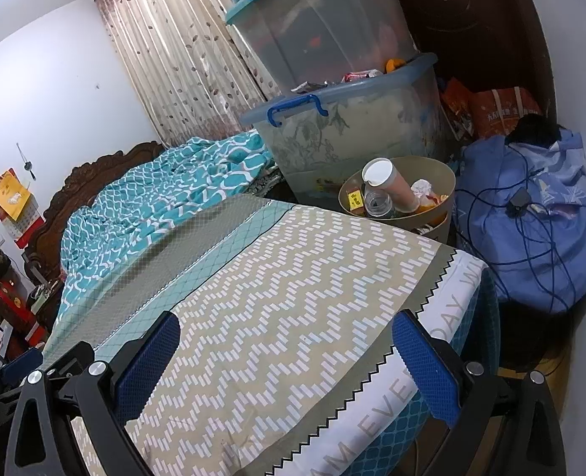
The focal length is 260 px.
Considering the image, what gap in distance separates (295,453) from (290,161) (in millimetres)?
652

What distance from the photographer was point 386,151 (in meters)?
0.499

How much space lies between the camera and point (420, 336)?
0.085 metres

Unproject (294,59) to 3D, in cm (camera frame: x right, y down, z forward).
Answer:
(0.7, -42.9, 51.6)

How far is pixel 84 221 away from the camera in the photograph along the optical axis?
5.153ft

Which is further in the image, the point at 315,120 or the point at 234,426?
the point at 315,120

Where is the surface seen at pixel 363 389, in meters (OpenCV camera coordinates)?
(0.057, 0.119, 0.174)

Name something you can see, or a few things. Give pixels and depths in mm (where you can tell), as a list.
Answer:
- clear jar [379,203]
- yellow carton [355,197]: 426 mm

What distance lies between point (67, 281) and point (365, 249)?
1.394m

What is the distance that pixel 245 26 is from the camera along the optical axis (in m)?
0.486

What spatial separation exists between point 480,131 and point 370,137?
2.362 feet

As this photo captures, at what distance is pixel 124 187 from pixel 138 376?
89.80 inches

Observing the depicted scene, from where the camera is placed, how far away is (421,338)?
0.083 m

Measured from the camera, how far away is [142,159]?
2.146m

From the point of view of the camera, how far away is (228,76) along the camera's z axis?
4.410 feet

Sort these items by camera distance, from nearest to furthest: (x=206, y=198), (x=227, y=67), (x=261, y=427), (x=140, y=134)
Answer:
1. (x=261, y=427)
2. (x=206, y=198)
3. (x=227, y=67)
4. (x=140, y=134)

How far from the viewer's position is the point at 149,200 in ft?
4.411

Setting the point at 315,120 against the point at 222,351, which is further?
the point at 315,120
